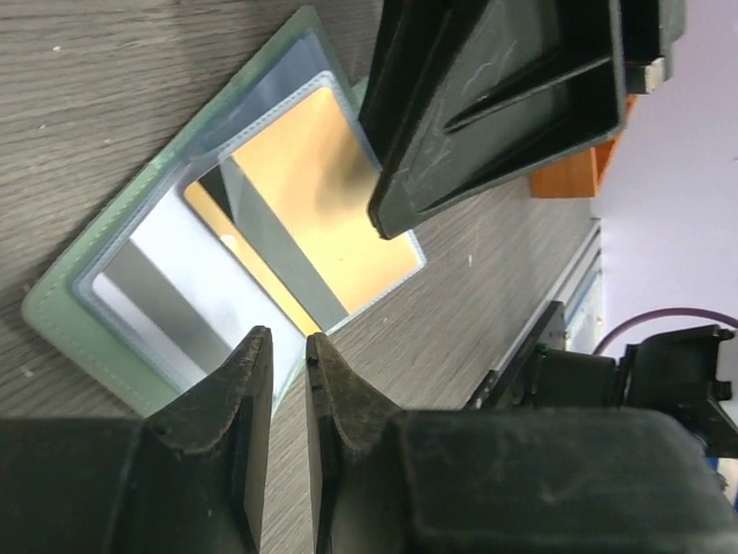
Operator: If the two objects switched spots, which would shift right in the camera's view, the gold card at pixel <325, 195> or the white card at pixel <175, 277>? Return JSON.
Robot: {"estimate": "the white card"}
Operator: Sweeping a sheet leftward across the whole view, which ends up covered last: the gold card at pixel <325, 195> or the white card at pixel <175, 277>? Return JSON.
Robot: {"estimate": "the white card"}
